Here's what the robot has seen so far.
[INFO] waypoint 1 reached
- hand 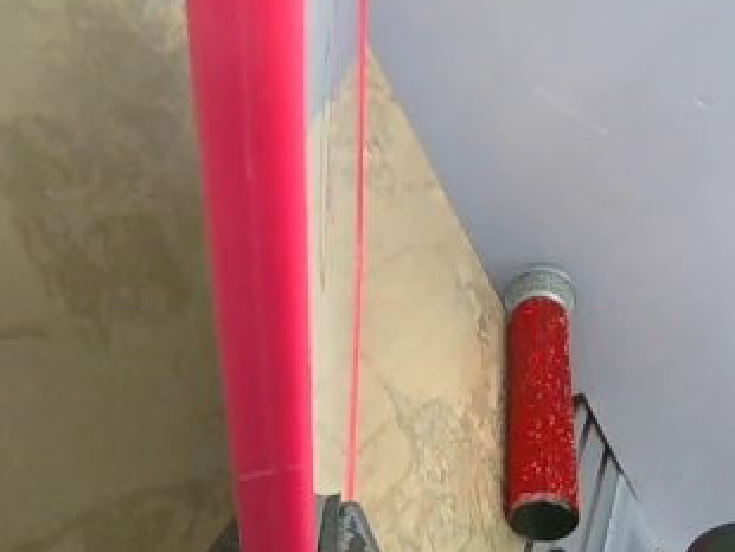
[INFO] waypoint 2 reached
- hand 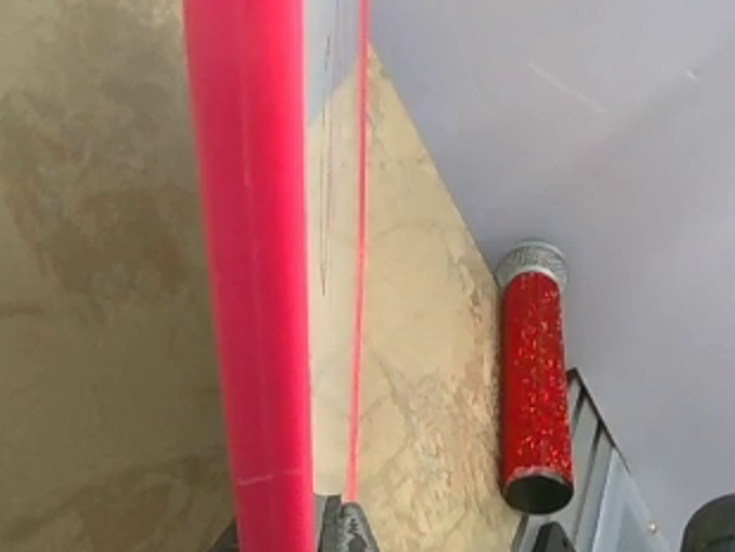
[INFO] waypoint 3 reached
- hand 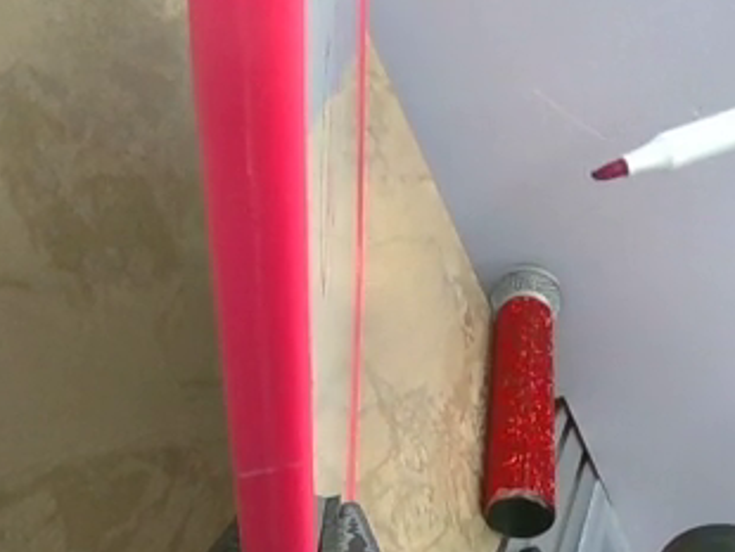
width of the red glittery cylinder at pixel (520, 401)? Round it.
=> 4cm
